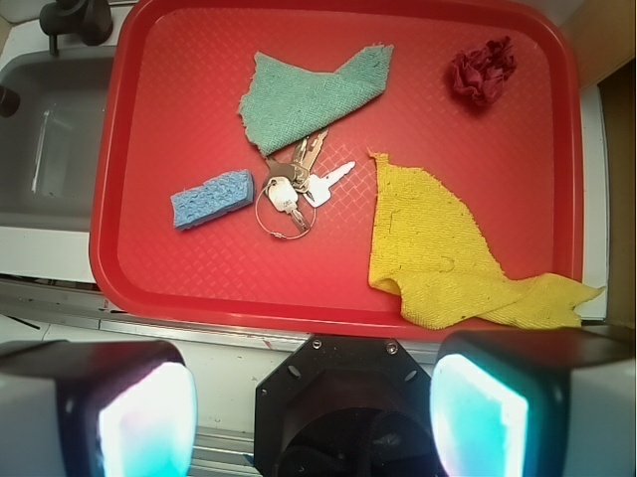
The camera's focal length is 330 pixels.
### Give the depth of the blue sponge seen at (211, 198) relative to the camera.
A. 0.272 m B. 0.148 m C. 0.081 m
A

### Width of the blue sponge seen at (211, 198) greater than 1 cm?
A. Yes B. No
A

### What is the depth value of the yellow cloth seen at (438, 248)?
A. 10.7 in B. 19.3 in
A

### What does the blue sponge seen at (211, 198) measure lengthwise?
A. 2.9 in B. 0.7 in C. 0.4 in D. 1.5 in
A

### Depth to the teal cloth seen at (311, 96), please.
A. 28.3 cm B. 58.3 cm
A

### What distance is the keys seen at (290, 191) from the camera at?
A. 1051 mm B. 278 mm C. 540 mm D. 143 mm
B

